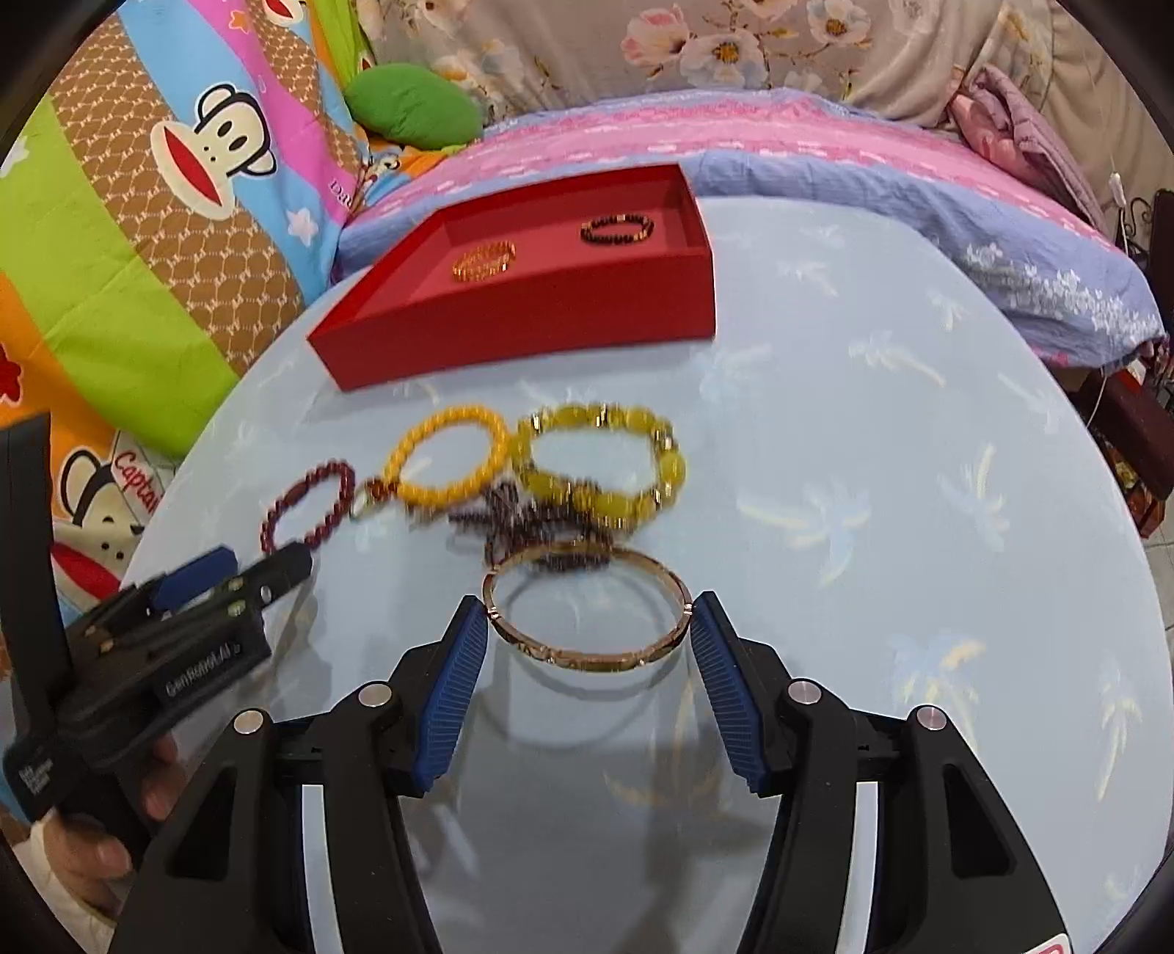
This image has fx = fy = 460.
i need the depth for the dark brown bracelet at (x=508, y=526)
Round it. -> 17 cm
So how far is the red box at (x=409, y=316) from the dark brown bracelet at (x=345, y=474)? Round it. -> 9 cm
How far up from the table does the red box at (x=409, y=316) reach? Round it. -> 5 cm
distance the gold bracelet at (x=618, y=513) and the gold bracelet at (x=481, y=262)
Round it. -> 31 cm
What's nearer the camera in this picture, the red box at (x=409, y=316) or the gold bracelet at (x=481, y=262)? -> the red box
